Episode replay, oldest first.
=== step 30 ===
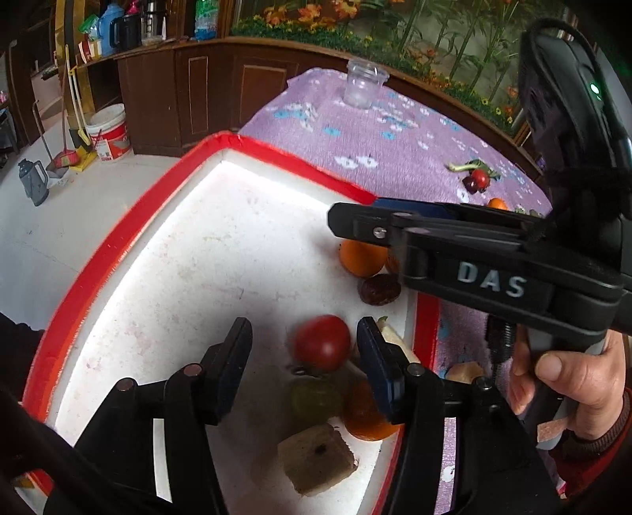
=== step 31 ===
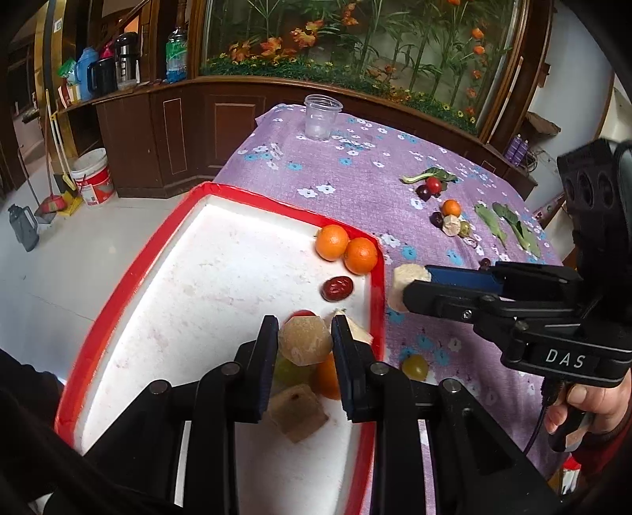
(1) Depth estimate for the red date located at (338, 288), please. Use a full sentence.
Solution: From where the picture was taken, the red date located at (338, 288) is about 8.1 inches away.
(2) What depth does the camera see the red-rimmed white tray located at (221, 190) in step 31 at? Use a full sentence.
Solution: The distance from the camera to the red-rimmed white tray located at (221, 190) in step 31 is 9.6 inches.
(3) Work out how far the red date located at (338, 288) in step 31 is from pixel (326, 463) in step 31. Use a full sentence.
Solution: In the real scene, the red date located at (338, 288) in step 31 and pixel (326, 463) in step 31 are separated by 5.6 inches, point to point.
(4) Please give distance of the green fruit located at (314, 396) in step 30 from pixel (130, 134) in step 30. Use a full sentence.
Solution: From the green fruit located at (314, 396) in step 30 to pixel (130, 134) in step 30 it is 69.2 inches.
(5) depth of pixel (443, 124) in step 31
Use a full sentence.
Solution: Pixel (443, 124) in step 31 appears at a camera distance of 43.1 inches.
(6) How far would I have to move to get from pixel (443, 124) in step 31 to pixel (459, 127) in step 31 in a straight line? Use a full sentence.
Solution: From pixel (443, 124) in step 31 to pixel (459, 127) in step 31 it is 6.9 inches.
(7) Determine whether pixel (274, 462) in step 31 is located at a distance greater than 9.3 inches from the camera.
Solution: Nope
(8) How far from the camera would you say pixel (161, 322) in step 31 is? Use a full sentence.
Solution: Pixel (161, 322) in step 31 has a depth from the camera of 6.5 inches.
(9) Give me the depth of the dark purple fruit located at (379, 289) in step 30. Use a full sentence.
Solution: From where the picture was taken, the dark purple fruit located at (379, 289) in step 30 is about 6.0 inches away.
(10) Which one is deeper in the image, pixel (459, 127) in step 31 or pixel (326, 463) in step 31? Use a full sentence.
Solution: Depth comparison of pixel (326, 463) in step 31 and pixel (459, 127) in step 31: the farther is pixel (459, 127) in step 31.
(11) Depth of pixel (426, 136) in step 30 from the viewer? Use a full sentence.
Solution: The distance between the lens and pixel (426, 136) in step 30 is 15.0 inches.
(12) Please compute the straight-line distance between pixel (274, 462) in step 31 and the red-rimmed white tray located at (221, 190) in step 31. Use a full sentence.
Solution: The red-rimmed white tray located at (221, 190) in step 31 lies at a distance from pixel (274, 462) in step 31 of about 9.9 inches.
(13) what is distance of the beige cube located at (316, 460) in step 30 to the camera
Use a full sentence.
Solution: The distance between the camera and the beige cube located at (316, 460) in step 30 comes out to 3.0 inches.
